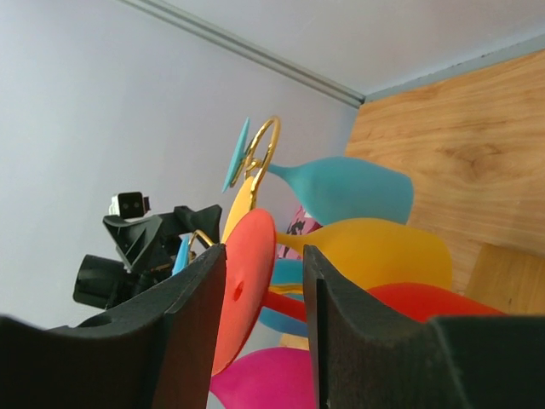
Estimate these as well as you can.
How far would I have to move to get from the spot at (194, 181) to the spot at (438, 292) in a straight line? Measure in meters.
0.742 meters.
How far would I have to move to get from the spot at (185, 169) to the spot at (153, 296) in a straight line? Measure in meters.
0.803 meters.
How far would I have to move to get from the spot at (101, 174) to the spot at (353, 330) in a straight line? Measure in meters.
0.858 meters.
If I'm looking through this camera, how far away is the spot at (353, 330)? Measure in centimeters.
6.4 centimeters.
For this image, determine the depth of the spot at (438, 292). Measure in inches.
7.7 inches.
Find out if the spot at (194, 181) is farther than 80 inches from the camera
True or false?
False.
